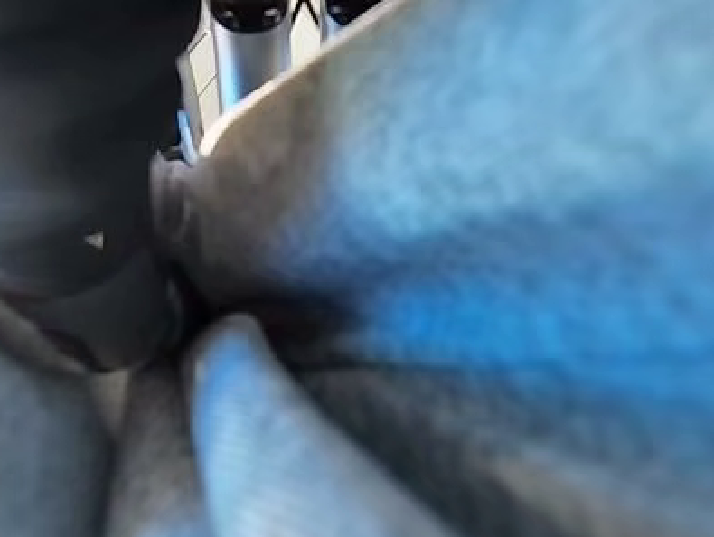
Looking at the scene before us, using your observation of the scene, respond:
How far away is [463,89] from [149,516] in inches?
2.52

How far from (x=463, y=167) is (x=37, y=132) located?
48 millimetres

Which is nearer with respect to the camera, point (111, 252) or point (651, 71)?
point (651, 71)

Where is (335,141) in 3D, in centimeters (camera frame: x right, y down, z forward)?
(-0.3, -1.7, 7.7)

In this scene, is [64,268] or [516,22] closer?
[516,22]

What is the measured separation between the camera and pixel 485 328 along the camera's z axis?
0.070m

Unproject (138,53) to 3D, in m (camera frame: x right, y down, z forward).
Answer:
(-0.024, -0.024, 0.060)

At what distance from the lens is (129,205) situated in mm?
75

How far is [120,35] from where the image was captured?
0.057 meters

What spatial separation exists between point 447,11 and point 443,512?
0.052m

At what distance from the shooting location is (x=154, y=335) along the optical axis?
9.2 cm

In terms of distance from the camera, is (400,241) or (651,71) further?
(400,241)

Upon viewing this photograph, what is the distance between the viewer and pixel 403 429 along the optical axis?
0.071 m

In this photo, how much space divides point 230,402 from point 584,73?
54 millimetres

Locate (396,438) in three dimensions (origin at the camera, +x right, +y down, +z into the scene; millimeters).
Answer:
(4, 20, 71)

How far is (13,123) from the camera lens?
0.185ft

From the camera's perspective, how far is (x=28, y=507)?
0.070 meters

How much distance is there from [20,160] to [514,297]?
5.8 centimetres

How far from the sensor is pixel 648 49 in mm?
47

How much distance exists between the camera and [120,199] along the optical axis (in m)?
0.073
